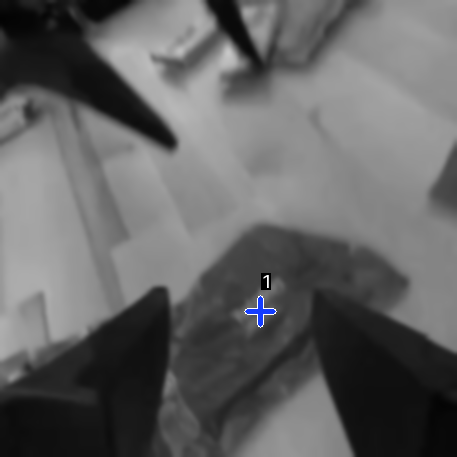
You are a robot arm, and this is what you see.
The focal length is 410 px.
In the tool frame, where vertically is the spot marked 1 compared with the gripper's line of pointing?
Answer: down: 3.3cm
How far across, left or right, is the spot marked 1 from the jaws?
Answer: right: 1.2cm
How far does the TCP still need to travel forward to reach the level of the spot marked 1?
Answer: about 5.1cm
